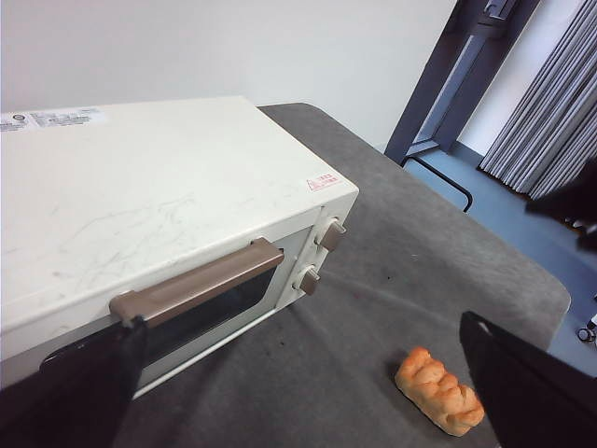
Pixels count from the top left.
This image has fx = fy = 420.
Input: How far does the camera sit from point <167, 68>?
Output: roughly 79.8 cm
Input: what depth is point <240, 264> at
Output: roughly 32.4 cm
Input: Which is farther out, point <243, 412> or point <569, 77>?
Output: point <569, 77>
